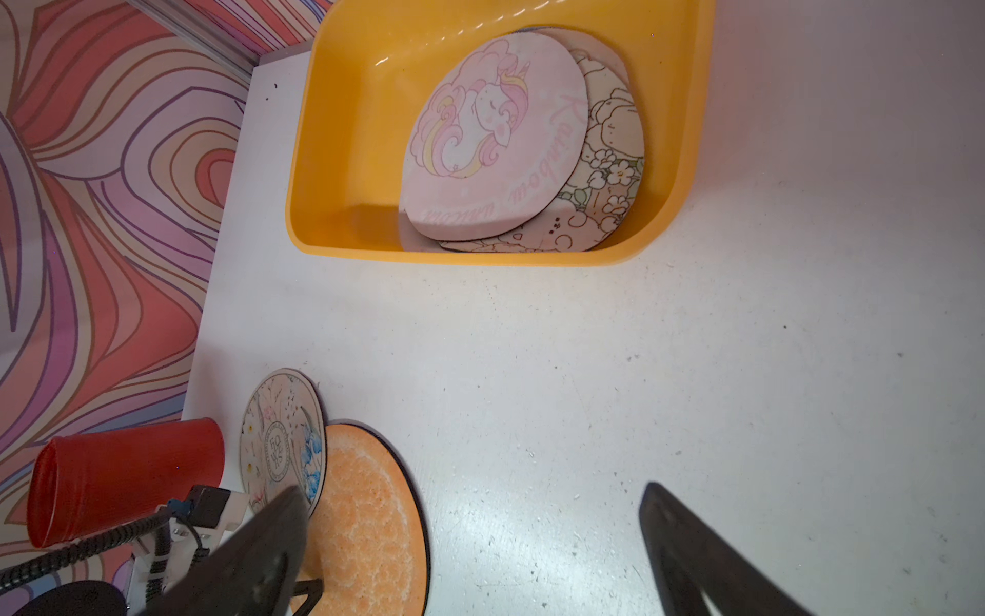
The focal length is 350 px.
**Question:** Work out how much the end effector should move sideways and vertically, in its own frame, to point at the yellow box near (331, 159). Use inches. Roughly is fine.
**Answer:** To center the yellow box near (331, 159) on the tool axis, the gripper moves 6 in left and 2 in up.

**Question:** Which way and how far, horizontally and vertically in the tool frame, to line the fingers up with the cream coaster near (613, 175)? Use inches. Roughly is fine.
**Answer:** To line the gripper up with the cream coaster near (613, 175) in its own frame, it should move 4 in right and 2 in up.

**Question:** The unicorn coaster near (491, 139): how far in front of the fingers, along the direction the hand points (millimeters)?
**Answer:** About 260 mm.

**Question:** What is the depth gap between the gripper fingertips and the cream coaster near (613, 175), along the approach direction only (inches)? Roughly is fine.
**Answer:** About 8 in along the axis.

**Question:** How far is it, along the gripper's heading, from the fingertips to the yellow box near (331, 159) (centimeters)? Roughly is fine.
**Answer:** Roughly 34 cm ahead of the tips.

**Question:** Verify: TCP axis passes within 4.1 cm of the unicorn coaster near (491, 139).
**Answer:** no

